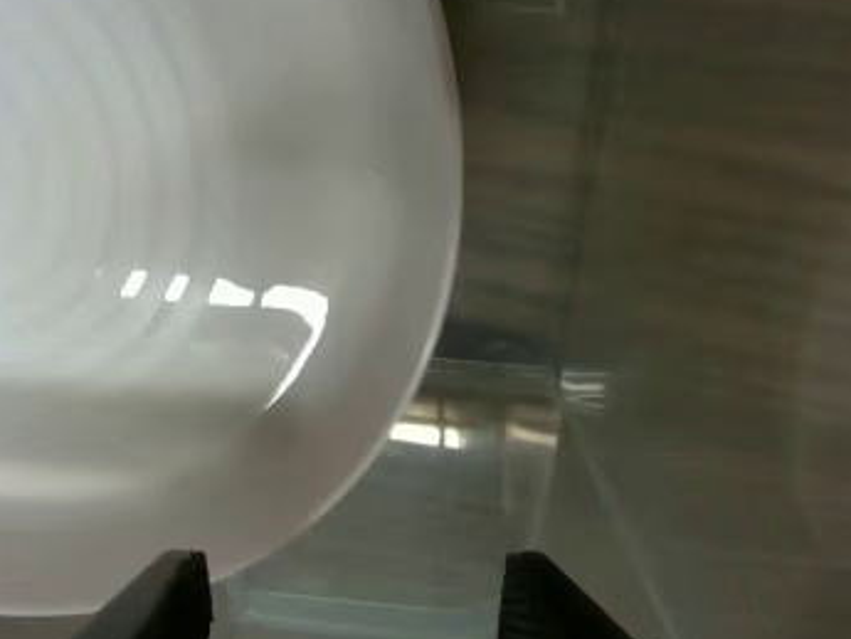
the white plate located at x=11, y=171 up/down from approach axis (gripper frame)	up by 3.3 centimetres
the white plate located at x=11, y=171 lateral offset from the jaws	left by 6.0 centimetres
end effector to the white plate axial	6.9 centimetres
